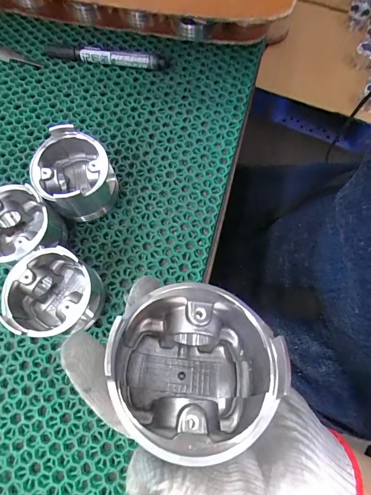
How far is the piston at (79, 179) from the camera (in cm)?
29.6
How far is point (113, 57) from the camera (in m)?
0.363
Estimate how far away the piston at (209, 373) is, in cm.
14.5
